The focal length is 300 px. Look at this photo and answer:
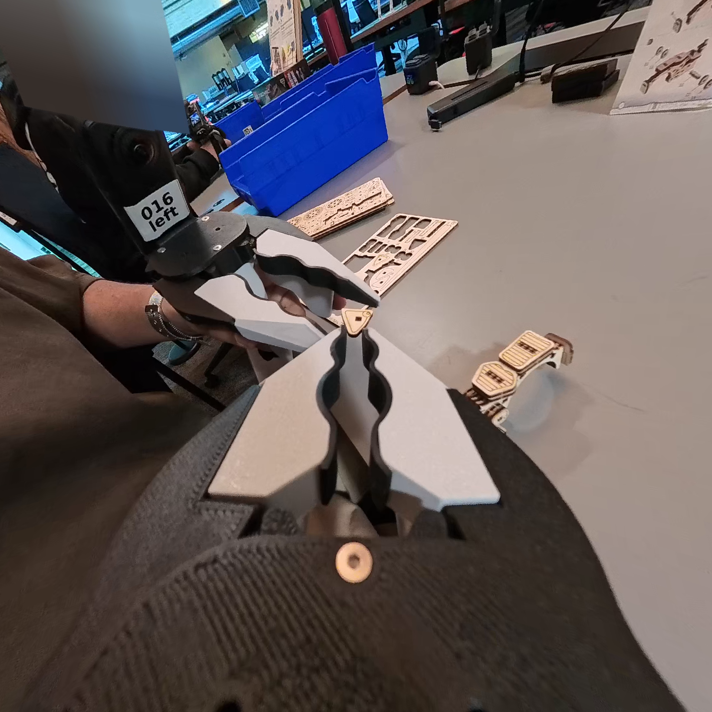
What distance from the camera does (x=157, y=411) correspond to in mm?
271

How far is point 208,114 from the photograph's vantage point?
12.516 ft

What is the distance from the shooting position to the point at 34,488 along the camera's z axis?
16.5cm

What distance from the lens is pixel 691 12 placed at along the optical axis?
25.9 centimetres

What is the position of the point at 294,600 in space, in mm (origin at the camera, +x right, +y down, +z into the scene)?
(-9, 37, 45)

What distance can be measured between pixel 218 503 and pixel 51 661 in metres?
0.15

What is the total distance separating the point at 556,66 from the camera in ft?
1.45

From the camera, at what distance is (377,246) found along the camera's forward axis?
1.128 feet

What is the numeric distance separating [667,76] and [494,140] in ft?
0.52

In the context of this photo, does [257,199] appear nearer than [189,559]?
No

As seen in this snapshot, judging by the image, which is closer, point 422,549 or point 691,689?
point 422,549

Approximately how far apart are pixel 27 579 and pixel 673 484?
0.29m

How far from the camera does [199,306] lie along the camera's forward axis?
0.18m

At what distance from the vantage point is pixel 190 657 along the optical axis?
0.132 ft

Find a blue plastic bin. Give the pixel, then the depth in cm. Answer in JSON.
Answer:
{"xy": [307, 146], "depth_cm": 50.3}

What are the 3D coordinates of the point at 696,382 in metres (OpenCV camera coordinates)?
(0.166, 0.013, 0.145)

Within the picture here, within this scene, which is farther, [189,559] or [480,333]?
[480,333]

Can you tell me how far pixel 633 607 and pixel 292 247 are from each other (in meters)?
0.24
